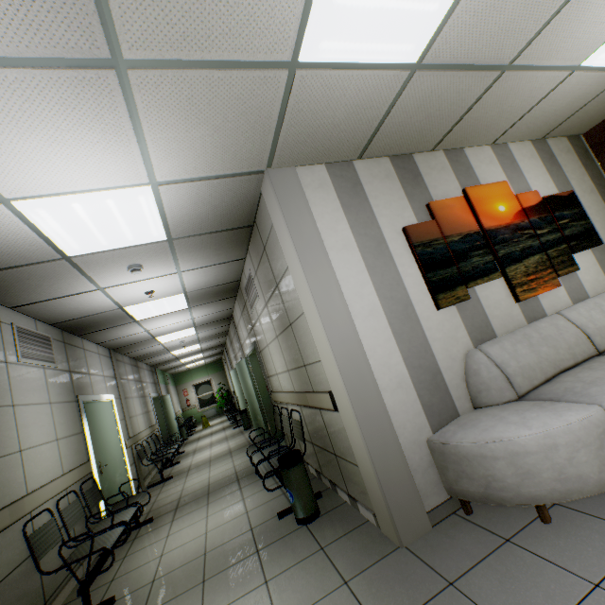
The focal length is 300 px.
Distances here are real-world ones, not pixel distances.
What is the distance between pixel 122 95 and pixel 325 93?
1.34 m

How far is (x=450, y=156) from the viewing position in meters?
3.62

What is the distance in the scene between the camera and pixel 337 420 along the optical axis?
2.88 metres

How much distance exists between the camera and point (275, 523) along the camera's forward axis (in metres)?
3.26

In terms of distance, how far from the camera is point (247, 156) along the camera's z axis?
2.57 metres

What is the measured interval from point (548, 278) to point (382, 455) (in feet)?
9.13

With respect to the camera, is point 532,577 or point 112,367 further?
point 112,367

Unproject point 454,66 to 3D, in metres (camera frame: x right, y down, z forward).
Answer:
(1.21, -1.88, 2.41)

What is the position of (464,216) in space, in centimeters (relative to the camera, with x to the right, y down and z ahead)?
(177, -93, 330)

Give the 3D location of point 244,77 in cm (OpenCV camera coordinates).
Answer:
(-36, -141, 189)

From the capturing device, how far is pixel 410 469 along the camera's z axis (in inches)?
96.3

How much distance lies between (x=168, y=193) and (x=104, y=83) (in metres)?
1.05

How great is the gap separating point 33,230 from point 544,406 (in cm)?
430

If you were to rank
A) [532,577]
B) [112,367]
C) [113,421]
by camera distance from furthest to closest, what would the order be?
[112,367], [113,421], [532,577]

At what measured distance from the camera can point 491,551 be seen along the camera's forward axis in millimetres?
1936

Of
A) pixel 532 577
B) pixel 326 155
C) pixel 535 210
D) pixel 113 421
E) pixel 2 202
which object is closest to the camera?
pixel 532 577

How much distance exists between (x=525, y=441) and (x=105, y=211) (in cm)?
367

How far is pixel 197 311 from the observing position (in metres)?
6.66

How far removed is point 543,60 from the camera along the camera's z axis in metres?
2.68

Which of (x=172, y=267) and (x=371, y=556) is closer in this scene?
(x=371, y=556)

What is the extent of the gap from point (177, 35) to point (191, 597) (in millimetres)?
3960

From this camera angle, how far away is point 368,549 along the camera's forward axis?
2.35 m
